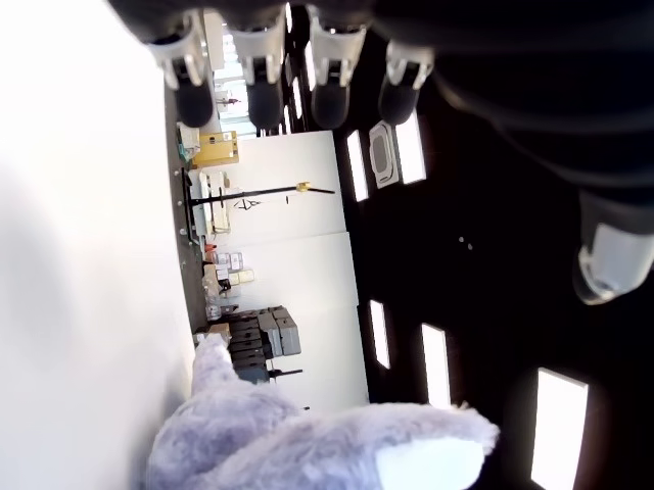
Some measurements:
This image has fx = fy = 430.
(1) I want the one farther from the camera, the spot at pixel 201,136 or the spot at pixel 311,457.
Solution: Comparing the spot at pixel 201,136 with the spot at pixel 311,457, the object at greater depth is the spot at pixel 201,136.
(2) What distance separates the doll at 306,439 from the camera?
Solution: Seen from the camera, the doll at 306,439 lies at a depth of 123 mm.
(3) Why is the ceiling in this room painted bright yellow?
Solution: The ceiling isn't yellow; it is black with bright white light panels.
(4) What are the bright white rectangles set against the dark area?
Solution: They are ceiling light panels.
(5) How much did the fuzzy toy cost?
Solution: Can't tell from the photo.
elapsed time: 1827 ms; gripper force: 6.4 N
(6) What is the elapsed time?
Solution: 1827 ms
(7) In three-dimensional space, how far apart are the doll at 306,439 and the spot at pixel 485,427?
Solution: The doll at 306,439 and the spot at pixel 485,427 are 55 mm apart.
